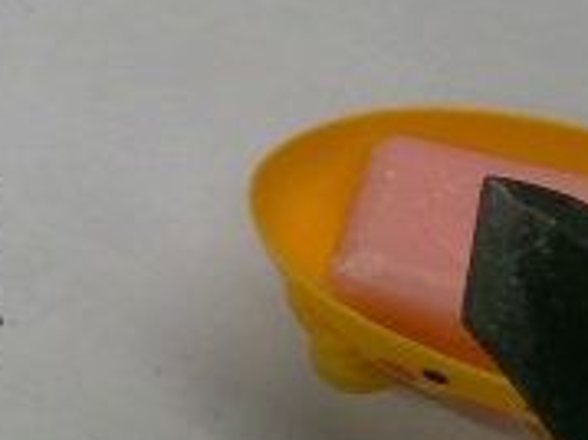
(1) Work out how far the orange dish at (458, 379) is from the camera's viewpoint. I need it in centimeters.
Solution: 16 cm
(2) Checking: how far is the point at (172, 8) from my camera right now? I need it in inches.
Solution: 12 in
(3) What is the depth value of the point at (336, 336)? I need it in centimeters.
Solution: 17 cm
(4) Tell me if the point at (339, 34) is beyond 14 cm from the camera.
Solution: yes
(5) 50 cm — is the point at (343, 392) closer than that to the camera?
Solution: yes
